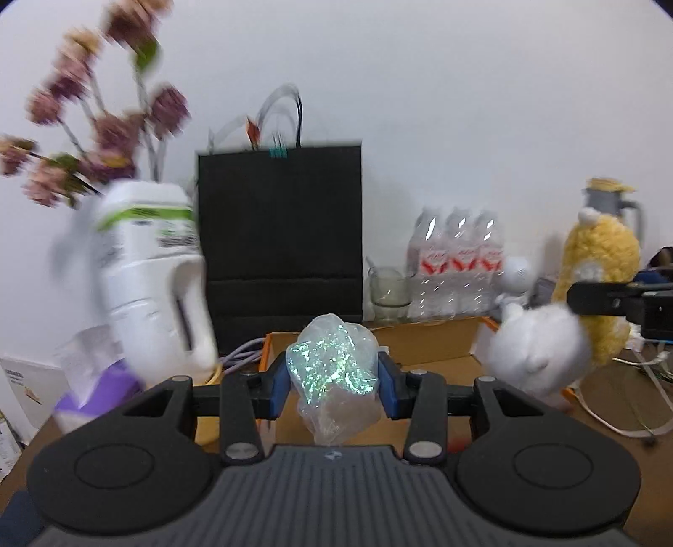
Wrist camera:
distance from camera to the open orange cardboard box located at (425, 346), in inches?
=> 18 inches
Would the black paper bag located at (279, 244) be more than 9 inches from the camera in this shot?
=> yes
How far does the point at (407, 219) lie from the point of view of this shot, in inches?
=> 23 inches
I'm wondering how far the open orange cardboard box located at (425, 346) is from the black paper bag located at (279, 244). I need it in inches.
=> 11 inches
How far from the camera would you say the purple tissue box located at (97, 391) is, in inches?
=> 10 inches
